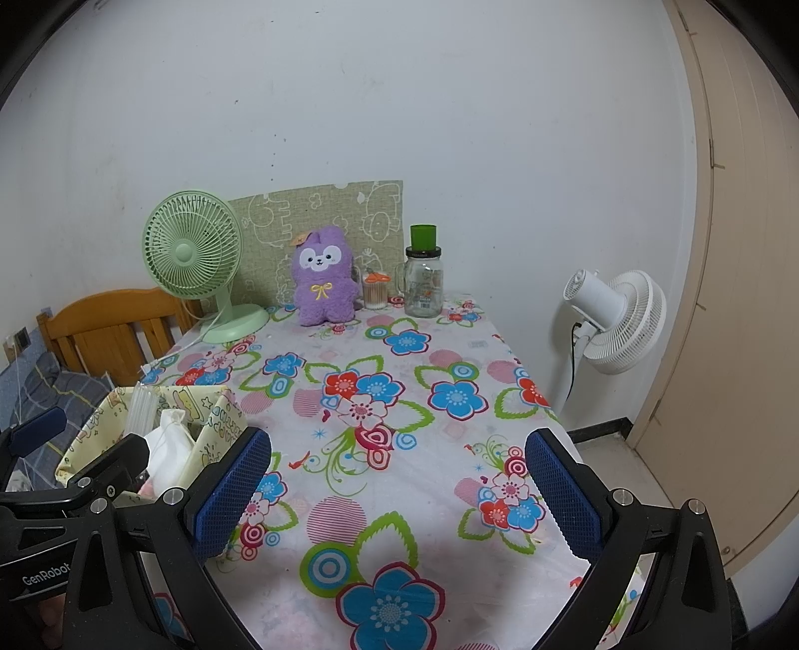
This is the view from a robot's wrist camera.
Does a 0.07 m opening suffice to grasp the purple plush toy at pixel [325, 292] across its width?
no

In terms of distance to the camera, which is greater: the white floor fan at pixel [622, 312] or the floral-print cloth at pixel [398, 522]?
the white floor fan

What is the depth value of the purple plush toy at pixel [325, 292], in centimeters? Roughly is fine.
approximately 61 cm

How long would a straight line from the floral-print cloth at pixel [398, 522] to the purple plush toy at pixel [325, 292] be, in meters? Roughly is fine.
approximately 0.47 m

